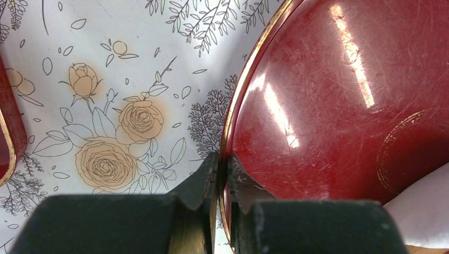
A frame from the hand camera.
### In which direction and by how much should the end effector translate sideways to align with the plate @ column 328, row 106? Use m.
0.068 m to the right.

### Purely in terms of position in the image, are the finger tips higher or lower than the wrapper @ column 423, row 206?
Higher.

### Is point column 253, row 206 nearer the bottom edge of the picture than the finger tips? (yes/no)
Yes.

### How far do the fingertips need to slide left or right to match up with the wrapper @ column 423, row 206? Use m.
0.134 m to the right.

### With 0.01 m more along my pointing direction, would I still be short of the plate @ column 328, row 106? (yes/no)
Yes.

